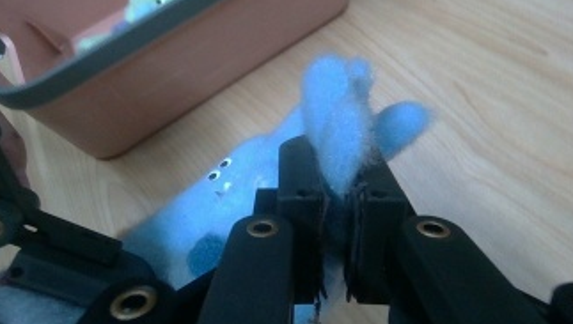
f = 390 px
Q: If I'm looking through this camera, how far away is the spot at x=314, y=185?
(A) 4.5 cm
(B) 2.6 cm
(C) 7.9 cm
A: C
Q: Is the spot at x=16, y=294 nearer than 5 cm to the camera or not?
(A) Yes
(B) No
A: B
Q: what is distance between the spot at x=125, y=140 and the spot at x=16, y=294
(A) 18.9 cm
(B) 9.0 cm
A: A
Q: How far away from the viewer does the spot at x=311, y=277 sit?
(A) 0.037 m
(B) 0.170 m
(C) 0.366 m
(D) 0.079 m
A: D
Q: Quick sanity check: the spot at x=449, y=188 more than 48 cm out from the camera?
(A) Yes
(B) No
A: B
